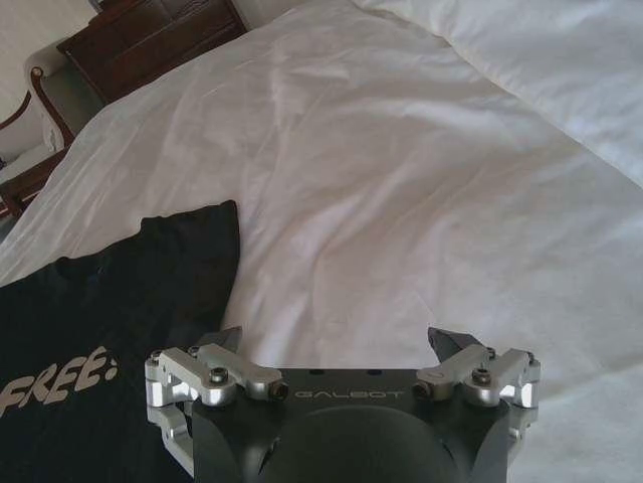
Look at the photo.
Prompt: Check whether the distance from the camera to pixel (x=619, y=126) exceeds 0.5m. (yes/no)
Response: No.

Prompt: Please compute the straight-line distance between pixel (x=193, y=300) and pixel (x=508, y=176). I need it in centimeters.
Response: Roughly 33.9cm.

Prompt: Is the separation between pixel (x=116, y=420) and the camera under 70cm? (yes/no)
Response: Yes.

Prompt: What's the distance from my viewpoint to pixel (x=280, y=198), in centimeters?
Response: Maybe 50.3cm.

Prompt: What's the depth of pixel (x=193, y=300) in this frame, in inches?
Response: Around 16.9in.

